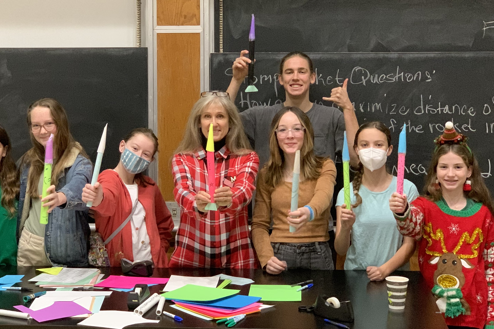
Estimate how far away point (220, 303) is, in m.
1.949
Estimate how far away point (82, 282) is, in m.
2.225
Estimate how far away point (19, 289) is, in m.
2.145
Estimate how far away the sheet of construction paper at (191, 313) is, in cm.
187.2
